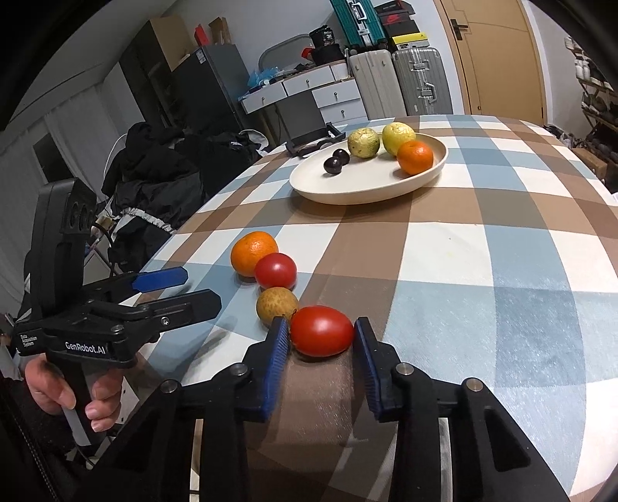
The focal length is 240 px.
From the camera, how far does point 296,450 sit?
9.7 cm

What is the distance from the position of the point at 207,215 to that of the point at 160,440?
16.61 inches

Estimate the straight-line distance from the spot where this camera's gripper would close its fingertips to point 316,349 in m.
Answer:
0.012

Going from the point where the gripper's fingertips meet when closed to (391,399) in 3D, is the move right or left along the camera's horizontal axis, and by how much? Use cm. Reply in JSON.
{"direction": "right", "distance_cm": 2.2}

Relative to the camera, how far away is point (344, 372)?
0.124 meters

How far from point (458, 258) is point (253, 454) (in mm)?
187

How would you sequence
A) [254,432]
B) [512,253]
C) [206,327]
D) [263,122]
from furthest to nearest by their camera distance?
[263,122], [206,327], [512,253], [254,432]

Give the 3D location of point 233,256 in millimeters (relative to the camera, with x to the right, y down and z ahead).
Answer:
(-77, -10, 201)

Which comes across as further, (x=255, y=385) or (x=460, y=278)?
(x=460, y=278)

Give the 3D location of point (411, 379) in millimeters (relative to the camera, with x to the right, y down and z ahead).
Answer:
(31, 38, 69)

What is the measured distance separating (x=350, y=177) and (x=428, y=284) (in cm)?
19.9

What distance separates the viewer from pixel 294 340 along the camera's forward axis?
124mm

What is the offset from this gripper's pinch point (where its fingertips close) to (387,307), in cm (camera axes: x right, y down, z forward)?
(4.2, -1.1, 1.7)

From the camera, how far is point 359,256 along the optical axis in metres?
0.188

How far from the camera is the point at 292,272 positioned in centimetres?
17.7

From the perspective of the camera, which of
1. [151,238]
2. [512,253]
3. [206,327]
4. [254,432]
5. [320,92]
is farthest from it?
[320,92]

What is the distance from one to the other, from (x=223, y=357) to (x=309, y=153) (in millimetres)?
410

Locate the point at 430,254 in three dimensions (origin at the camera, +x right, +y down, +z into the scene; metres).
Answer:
(0.083, -0.009, 0.165)

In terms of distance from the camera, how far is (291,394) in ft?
0.404

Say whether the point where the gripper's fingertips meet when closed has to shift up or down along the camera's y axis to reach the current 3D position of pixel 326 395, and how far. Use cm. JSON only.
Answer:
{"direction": "down", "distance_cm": 3.4}

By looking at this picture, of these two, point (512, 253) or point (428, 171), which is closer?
point (512, 253)

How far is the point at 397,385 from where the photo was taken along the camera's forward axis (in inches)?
2.80

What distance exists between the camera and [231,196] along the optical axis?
0.422 m

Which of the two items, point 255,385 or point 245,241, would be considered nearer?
point 255,385

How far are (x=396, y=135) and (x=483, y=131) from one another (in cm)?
22.9

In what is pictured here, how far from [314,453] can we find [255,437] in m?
0.037

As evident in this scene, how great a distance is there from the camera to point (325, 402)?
0.114m
